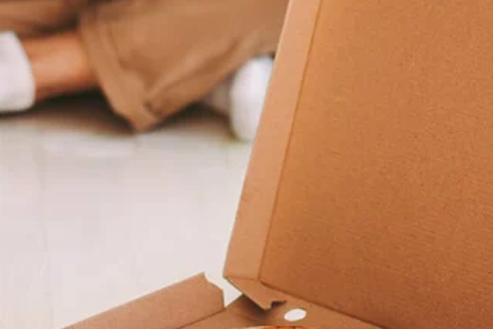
The white sock at [243, 97] is how far from the camera, in m? Return JSON.
Answer: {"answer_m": 2.23}
